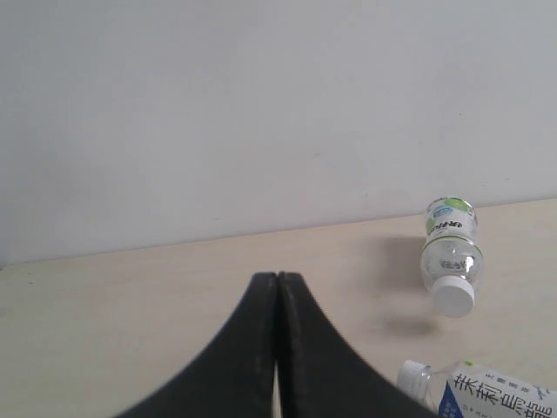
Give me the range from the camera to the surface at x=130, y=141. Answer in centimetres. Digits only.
64.8
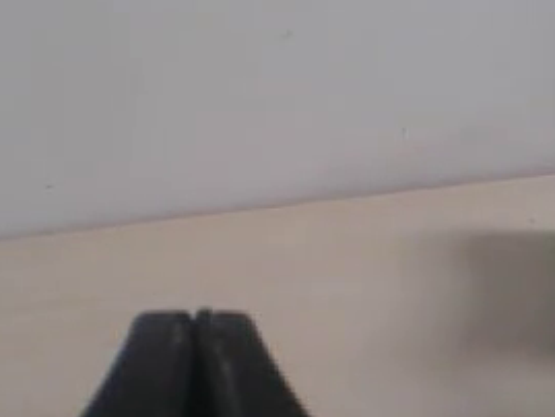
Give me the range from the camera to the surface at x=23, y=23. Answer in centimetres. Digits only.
64.3
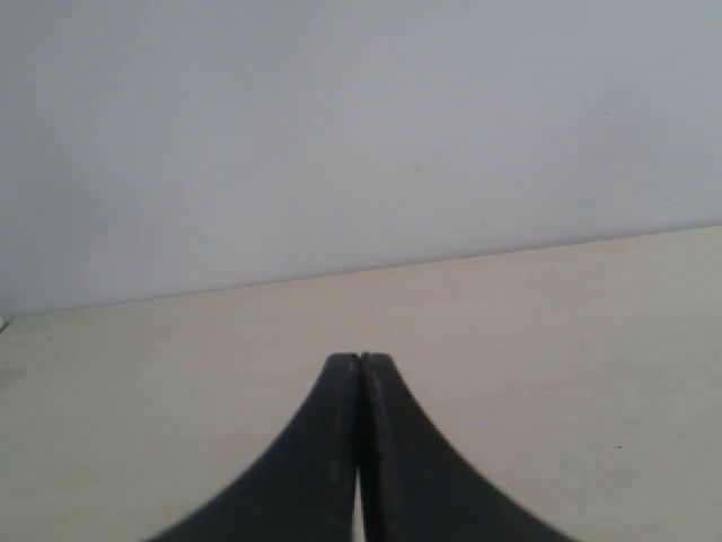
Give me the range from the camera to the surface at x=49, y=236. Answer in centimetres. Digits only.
67.4
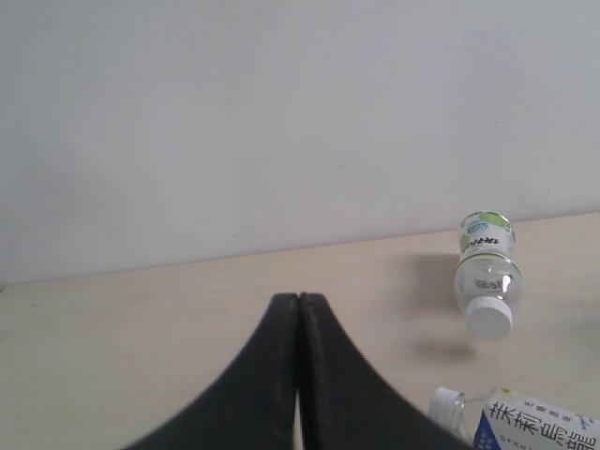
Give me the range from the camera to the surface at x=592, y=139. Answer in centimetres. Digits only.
69.9
